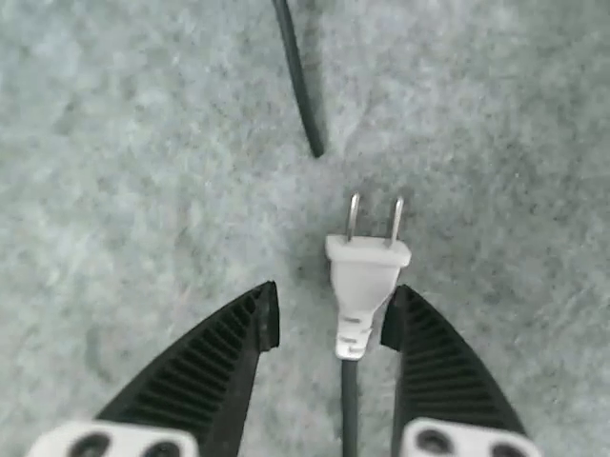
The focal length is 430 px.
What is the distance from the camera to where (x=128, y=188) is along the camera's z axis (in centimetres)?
13.4

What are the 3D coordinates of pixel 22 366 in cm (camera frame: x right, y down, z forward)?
(-9.2, 4.7, 14.3)

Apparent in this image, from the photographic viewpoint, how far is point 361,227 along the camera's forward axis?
0.144m

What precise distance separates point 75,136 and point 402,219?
4.12 inches

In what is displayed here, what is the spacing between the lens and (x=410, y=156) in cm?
13.8

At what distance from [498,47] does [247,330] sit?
111 millimetres

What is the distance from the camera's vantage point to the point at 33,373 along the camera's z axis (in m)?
0.147

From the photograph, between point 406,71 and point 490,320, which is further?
point 490,320

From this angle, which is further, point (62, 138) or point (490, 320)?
point (490, 320)

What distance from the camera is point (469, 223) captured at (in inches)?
5.78

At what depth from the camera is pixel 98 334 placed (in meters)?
0.145

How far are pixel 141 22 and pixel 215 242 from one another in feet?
0.222

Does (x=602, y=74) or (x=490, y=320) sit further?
(x=490, y=320)

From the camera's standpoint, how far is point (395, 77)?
0.431ft

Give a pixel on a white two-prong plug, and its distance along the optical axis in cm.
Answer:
[367, 276], 13.9 cm

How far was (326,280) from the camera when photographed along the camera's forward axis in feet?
0.486

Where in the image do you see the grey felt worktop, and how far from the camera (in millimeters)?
[144,143], 131 millimeters

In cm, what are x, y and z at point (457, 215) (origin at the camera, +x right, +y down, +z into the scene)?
(5.2, -0.3, 14.6)

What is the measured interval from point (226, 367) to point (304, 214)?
0.059 metres
